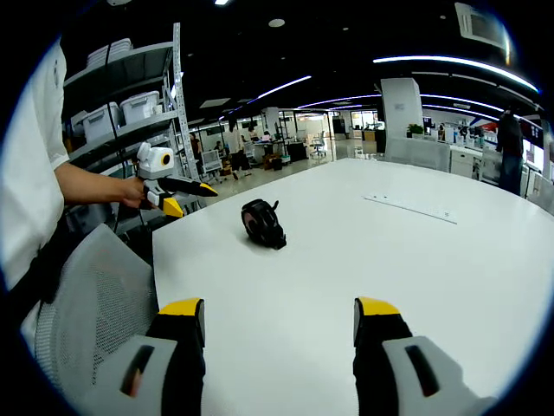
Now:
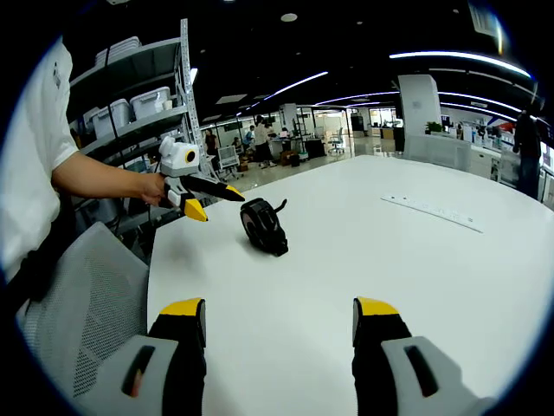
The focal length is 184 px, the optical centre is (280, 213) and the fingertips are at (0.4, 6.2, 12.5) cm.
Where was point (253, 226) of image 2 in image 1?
[255, 224]
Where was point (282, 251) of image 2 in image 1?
[281, 246]
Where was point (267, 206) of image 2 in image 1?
[267, 206]
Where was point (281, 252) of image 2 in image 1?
[280, 246]
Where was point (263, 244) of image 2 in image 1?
[264, 240]
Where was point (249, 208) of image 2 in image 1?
[251, 208]
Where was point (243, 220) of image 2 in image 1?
[244, 219]
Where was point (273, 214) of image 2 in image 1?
[273, 212]
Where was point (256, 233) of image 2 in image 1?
[257, 230]
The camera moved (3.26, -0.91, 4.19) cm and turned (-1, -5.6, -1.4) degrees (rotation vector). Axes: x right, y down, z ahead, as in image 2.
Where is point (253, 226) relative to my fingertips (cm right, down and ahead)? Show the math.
In image 1: (255, 224)
Lens distortion: small
Corrected for the turn = (255, 224) rotated by (1, 5.6, 1.4) degrees = (273, 220)
Parallax in x = 273 - 253 = 20 px
Pixels from centre = 273 - 280 = -7 px
Depth = (focal length * move right - pixels from centre * move ahead) / parallax = (184 * 3.26 - (-7) * 4.19) / 20 = (599.84 - (-29.33)) / 20 = 629.17 / 20 = 31.5 cm
Right of the camera = (x - centre x) * depth / focal length = (253 - 280) * 31.5 / 184 = -4.6 cm
Down from the camera = (y - centre y) * depth / focal length = (226 - 213) * 31.5 / 184 = 2.2 cm
Offset = (right, down, depth) - fingertips = (-4.6, 2.2, 31.5) - (0.4, 6.2, 12.5) = (-5.0, -4.0, 19.0) cm
Would closing now pinch that exact spot? no
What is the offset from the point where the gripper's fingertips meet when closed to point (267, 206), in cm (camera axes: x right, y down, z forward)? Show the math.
In image 1: (267, 206)
Lens distortion: small
Corrected for the turn = (267, 206) rotated by (1, 5.6, 1.4) degrees = (285, 203)
Parallax in x = 285 - 267 = 18 px
Pixels from centre = 285 - 280 = 5 px
Depth = (focal length * move right - pixels from centre * move ahead) / parallax = (184 * 3.26 - 5 * 4.19) / 18 = (599.84 - 20.95) / 18 = 578.89 / 18 = 32.2 cm
Right of the camera = (x - centre x) * depth / focal length = (267 - 280) * 32.2 / 184 = -2.3 cm
Down from the camera = (y - centre y) * depth / focal length = (206 - 213) * 32.2 / 184 = -1.2 cm
Offset = (right, down, depth) - fingertips = (-2.3, -1.2, 32.2) - (0.4, 6.2, 12.5) = (-2.7, -7.4, 19.7) cm
Would closing now pinch that exact spot? no
